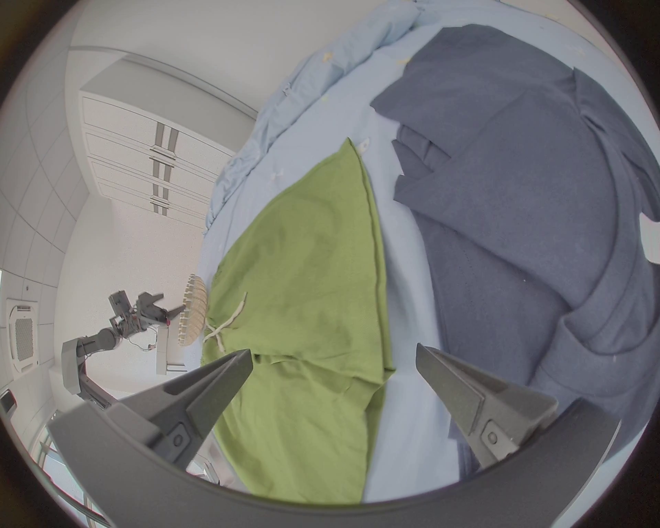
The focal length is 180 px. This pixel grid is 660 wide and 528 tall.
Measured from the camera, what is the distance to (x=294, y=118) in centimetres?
41.3

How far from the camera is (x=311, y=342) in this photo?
5.68 inches

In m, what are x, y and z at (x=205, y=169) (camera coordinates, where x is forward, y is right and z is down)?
(1.190, -1.028, -0.784)

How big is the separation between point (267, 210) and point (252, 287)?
0.439 feet

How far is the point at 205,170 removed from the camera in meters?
1.196

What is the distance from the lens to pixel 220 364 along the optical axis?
68mm

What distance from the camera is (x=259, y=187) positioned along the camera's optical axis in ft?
1.441

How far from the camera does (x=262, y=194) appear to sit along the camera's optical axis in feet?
1.304

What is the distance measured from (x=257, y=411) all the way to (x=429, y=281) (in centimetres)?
27.9

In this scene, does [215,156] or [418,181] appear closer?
[418,181]

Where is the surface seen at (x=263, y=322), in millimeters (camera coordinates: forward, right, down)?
(202, -79, 71)

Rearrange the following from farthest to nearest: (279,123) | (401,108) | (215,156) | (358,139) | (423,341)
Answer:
(215,156) > (279,123) > (358,139) > (401,108) > (423,341)

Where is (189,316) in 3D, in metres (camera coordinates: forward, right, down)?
(0.448, -0.423, 0.157)

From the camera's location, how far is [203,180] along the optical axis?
129.7 centimetres

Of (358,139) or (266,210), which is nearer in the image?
(358,139)

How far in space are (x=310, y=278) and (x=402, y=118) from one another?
0.657 ft

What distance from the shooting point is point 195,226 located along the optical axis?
2003mm

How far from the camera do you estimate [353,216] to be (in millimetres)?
164

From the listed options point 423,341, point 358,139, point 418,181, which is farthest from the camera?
point 358,139

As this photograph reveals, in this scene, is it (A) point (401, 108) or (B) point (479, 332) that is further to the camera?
(A) point (401, 108)

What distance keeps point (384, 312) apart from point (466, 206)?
0.291ft

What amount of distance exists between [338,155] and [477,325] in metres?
0.230

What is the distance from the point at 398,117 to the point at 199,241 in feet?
9.226
